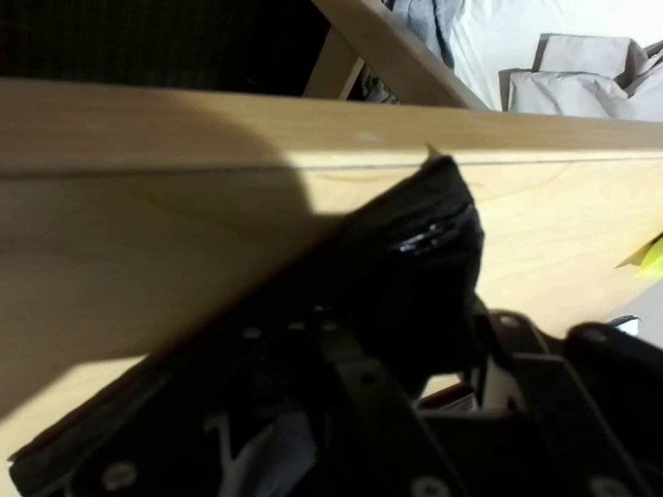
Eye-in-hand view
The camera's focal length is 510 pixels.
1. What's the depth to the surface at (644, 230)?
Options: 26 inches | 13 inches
13 inches
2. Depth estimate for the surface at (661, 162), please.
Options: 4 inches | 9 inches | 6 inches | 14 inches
9 inches
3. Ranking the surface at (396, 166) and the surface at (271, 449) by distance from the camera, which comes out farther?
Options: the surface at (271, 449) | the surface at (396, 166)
the surface at (396, 166)
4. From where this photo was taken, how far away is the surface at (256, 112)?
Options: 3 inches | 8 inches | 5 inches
5 inches
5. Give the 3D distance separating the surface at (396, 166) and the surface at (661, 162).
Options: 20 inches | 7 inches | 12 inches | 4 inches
7 inches
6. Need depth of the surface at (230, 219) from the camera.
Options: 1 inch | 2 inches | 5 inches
5 inches
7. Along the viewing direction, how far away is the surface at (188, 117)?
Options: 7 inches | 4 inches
4 inches
